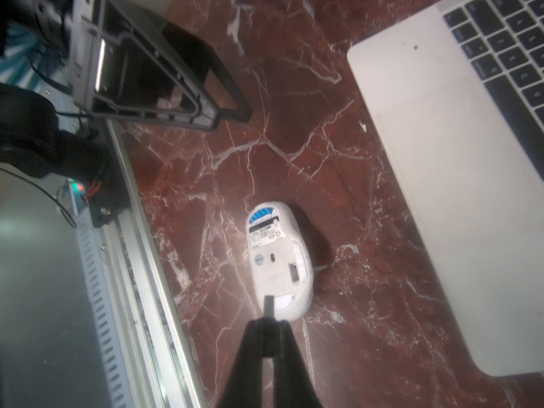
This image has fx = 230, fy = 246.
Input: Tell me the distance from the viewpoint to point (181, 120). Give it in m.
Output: The camera is 0.150 meters from point (181, 120).
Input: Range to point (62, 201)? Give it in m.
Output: About 0.406 meters.
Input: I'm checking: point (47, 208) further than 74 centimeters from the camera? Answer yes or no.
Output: No
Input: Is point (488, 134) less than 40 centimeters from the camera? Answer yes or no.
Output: Yes
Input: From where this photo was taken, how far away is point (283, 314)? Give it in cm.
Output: I'd estimate 20.8 centimeters.
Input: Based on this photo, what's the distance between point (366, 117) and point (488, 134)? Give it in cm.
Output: About 10.3 centimeters, straight-line.
